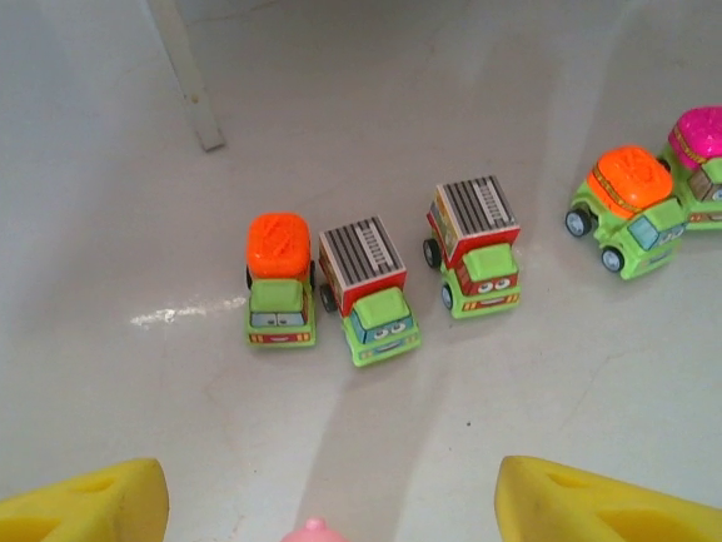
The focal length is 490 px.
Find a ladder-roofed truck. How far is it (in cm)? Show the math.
Position in the image: (364, 269)
Endpoints: (346, 226), (386, 358)
Size in pixels = √((386 − 346)² + (358 − 226)²) = 138 px
Actual size ≈ 5.6 cm
Distance = focal length × actual size ÷ size in pixels = 490 × 5.6 ÷ 138 = 19.9 cm
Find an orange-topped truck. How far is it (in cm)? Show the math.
Position in the image: (626, 200)
Endpoints: (589, 172), (674, 254)
Size in pixels = √((674 − 589)² + (254 − 172)²) = 118 px
Actual size ≈ 5.0 cm
Distance = focal length × actual size ÷ size in pixels = 490 × 5.0 ÷ 118 = 20.8 cm
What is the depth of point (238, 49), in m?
0.30
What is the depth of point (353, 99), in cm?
27.8
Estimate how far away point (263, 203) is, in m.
0.25
